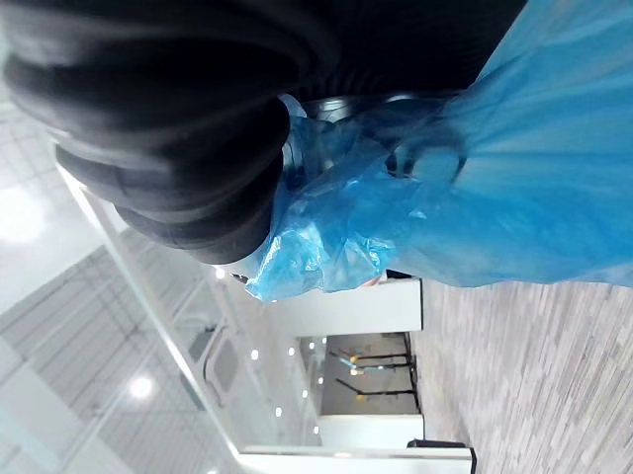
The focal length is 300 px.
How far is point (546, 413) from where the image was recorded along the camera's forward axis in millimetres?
1388

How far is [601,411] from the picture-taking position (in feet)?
3.385

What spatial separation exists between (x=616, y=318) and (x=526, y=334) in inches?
22.71

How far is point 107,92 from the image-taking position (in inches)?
6.01

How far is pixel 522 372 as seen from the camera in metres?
1.555

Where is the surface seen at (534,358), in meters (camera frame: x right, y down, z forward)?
(1.084, 0.531, 1.429)

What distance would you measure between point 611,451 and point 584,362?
0.300 meters

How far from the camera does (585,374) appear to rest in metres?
1.104

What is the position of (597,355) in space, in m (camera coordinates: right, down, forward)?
(1.010, 0.373, 1.028)

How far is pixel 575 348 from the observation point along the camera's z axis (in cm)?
113.9

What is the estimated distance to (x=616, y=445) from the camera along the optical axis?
0.974m

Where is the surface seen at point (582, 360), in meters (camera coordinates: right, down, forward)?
(1.029, 0.424, 1.112)

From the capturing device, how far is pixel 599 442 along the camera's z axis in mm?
1052

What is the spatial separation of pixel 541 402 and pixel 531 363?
0.578 ft

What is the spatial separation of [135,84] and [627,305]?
1315 millimetres

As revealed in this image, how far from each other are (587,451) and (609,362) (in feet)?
1.414

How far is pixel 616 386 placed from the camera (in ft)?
3.147

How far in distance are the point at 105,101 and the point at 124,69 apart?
26 millimetres
